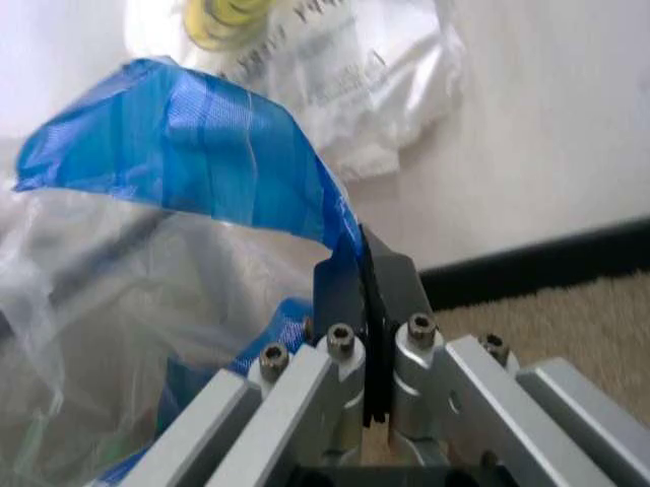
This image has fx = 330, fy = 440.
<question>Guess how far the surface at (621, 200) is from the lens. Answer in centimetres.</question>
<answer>approximately 33.0 cm</answer>
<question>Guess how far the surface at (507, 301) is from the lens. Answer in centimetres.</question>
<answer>approximately 39.6 cm</answer>
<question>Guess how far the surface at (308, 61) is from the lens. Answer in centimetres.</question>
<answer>approximately 32.6 cm</answer>
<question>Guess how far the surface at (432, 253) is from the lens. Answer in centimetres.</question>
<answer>approximately 41.5 cm</answer>
